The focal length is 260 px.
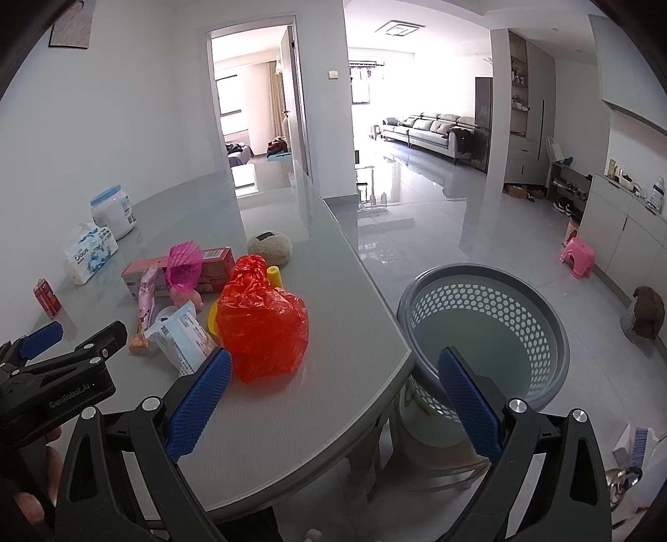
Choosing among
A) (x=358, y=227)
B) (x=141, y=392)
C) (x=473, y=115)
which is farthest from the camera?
(x=473, y=115)

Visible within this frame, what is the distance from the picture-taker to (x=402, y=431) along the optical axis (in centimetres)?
41.2

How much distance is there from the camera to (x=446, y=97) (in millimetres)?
3741

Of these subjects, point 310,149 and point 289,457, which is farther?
point 310,149

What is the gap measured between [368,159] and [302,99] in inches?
94.47

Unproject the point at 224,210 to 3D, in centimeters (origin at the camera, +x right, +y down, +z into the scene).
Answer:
(-28.2, -19.1, 59.7)

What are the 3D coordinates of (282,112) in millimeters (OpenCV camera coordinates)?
(-1167, -3829, 4704)

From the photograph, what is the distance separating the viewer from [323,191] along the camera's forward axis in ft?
7.775

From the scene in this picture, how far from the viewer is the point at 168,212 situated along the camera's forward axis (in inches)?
26.31

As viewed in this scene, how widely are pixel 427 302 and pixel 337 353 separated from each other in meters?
0.207

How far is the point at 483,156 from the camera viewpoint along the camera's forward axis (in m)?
3.267

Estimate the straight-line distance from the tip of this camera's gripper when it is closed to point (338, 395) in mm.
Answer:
105

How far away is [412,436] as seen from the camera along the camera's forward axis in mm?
403

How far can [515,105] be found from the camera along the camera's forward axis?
6.491 feet

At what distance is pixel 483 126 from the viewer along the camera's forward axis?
118.93 inches

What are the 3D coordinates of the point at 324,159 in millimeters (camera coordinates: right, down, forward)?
(-94, -1145, 2160)

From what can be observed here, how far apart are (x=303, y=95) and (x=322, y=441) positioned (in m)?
2.352

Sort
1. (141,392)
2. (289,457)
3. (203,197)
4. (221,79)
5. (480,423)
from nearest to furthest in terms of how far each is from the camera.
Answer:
(480,423) < (289,457) < (141,392) < (203,197) < (221,79)

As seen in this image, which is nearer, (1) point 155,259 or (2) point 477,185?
(1) point 155,259

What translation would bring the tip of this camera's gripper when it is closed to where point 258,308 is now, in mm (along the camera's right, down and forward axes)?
(-61, -18, 64)

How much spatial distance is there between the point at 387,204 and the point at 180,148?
1995 millimetres

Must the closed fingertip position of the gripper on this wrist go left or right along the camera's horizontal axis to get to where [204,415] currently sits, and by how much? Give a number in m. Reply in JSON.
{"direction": "left", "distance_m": 0.050}

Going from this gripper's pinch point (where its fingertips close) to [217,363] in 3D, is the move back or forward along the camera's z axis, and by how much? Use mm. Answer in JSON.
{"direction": "back", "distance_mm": 31}

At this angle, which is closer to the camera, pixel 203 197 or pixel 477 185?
pixel 203 197

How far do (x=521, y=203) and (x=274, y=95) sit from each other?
5.213 metres

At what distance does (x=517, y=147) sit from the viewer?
91.95 inches

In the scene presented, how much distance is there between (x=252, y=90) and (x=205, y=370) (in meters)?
6.287
